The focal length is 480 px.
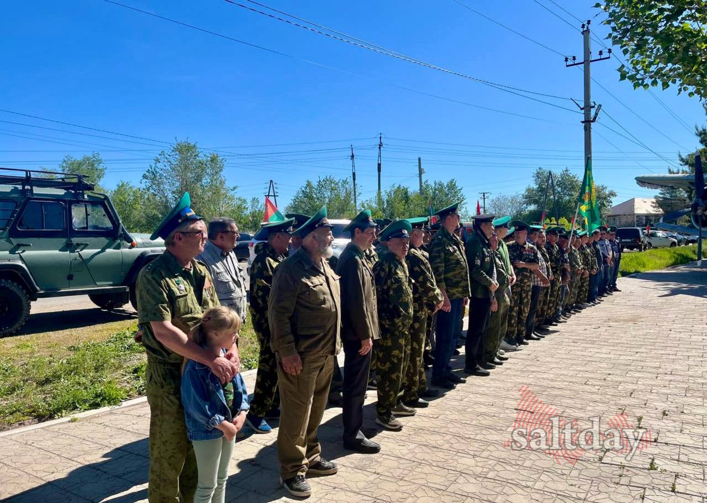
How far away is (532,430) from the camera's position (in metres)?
4.24

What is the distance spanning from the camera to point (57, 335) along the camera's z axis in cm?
792

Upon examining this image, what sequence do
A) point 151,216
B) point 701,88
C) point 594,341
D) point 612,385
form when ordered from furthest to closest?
point 151,216, point 701,88, point 594,341, point 612,385

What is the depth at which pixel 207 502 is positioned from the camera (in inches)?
101

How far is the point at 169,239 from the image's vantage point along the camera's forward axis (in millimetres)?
2721

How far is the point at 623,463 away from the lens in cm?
357

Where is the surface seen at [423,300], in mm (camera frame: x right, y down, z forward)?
(713, 500, 4879)

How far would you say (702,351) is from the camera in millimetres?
6992

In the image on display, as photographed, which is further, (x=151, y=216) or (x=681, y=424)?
(x=151, y=216)

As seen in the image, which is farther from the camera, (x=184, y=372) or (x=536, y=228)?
(x=536, y=228)

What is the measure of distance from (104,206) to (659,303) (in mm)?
12889

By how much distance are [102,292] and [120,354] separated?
2974mm

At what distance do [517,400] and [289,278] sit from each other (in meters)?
3.08

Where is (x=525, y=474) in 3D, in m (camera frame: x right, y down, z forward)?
(1.23, 1.59, 3.44)

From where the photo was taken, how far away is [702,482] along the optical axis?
325 cm

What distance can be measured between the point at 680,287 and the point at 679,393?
12.1 meters

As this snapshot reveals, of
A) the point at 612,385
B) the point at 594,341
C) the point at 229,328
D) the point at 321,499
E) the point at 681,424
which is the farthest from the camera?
the point at 594,341

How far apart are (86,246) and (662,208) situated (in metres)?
56.3

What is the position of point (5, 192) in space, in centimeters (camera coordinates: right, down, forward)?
(-590, -100, 816)

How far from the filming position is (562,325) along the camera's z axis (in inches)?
376

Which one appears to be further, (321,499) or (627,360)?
(627,360)

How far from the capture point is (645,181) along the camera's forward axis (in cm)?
2666

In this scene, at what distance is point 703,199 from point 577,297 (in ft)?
33.7
